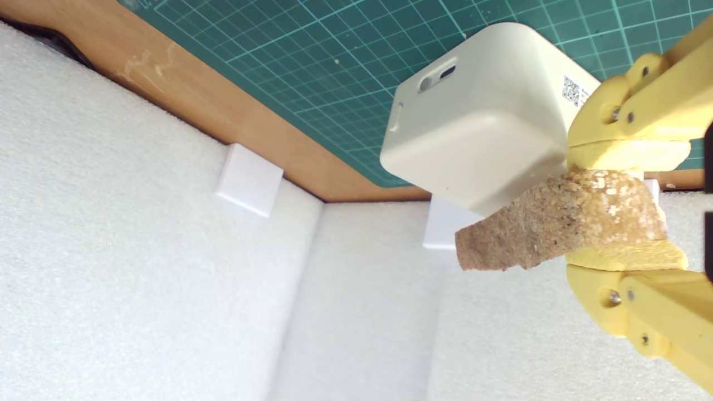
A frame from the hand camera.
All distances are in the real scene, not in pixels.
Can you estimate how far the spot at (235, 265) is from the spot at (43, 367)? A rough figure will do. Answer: About 203 millimeters apart.
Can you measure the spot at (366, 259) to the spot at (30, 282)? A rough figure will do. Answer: Around 333 millimeters.
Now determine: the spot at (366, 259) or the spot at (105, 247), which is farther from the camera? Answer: That's the spot at (366, 259).
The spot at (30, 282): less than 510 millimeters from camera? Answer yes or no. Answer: yes
